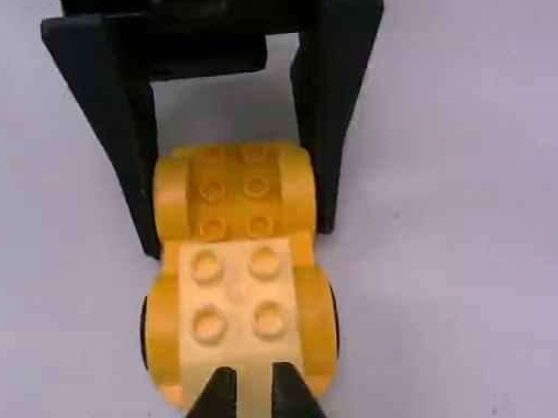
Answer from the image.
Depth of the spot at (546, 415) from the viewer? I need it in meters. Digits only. 0.139
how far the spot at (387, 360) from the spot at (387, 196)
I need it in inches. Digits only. 2.6
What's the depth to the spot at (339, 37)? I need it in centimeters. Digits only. 13.3
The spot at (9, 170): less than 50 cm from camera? yes
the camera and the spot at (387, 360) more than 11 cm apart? yes
